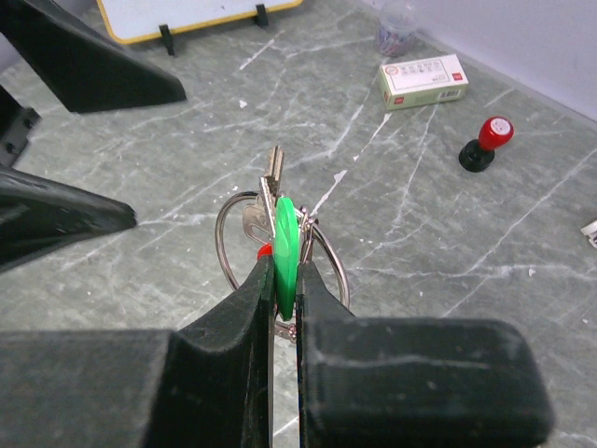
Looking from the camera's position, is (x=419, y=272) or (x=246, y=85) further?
(x=246, y=85)

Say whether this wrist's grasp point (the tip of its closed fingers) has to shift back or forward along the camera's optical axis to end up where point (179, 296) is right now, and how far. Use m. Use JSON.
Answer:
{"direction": "forward", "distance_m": 0.270}

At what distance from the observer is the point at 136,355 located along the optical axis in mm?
32

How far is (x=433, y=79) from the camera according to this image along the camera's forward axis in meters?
0.501

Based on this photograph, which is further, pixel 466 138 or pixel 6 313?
pixel 466 138

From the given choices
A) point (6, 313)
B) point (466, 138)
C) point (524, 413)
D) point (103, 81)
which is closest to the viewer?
point (524, 413)

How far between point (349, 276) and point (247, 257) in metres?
0.123

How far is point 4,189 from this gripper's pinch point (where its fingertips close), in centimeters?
11.1

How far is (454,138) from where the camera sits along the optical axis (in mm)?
509

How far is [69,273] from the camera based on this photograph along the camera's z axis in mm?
427

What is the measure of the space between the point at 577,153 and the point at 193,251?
1.752ft

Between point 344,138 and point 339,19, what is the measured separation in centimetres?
23.1

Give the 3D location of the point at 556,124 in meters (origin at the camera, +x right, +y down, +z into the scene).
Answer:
(0.361, -0.139, 0.522)

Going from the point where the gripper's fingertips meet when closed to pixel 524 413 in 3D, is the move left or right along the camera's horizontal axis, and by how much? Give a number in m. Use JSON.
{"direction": "right", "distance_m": 0.021}

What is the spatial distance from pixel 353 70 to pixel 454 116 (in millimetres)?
164

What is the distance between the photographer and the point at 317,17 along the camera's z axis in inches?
23.31

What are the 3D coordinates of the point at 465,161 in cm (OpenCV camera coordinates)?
(21.2, -8.0, 48.4)

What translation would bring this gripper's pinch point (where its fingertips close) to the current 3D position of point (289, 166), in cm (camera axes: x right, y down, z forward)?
(-1.8, -8.9, 33.7)

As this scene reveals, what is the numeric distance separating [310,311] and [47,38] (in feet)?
0.641

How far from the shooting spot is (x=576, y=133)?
0.518m

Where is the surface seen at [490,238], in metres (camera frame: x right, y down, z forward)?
(0.230, 0.021, 0.455)

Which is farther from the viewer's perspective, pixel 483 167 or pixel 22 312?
pixel 483 167

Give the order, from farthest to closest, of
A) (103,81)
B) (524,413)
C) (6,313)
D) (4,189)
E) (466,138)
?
(466,138) → (6,313) → (103,81) → (4,189) → (524,413)

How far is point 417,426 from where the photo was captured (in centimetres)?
2.8

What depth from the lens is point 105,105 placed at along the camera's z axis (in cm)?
21.2

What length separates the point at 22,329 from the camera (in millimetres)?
402

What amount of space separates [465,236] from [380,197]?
11.6 centimetres
